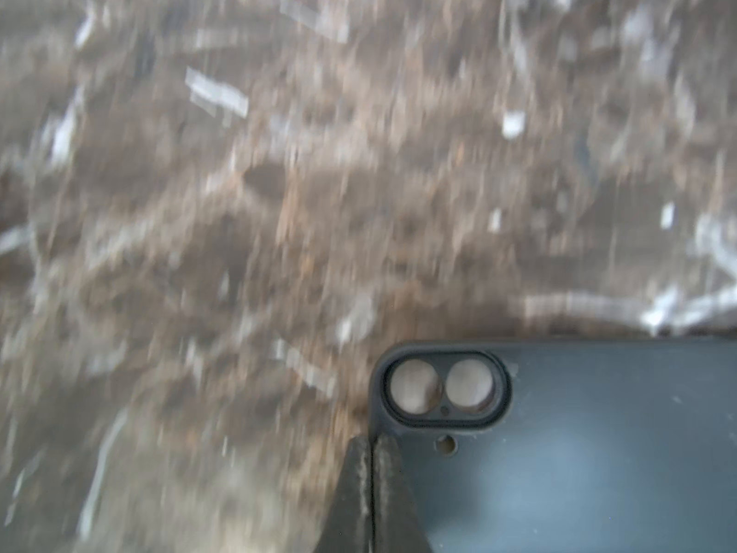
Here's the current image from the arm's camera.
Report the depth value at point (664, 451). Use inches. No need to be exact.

4

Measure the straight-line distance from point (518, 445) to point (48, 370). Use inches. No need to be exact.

6

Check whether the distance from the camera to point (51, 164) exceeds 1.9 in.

yep

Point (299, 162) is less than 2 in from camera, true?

nope

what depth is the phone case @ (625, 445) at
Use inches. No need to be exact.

4

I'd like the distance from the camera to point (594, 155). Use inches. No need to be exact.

4

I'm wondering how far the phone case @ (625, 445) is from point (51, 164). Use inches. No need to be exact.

8

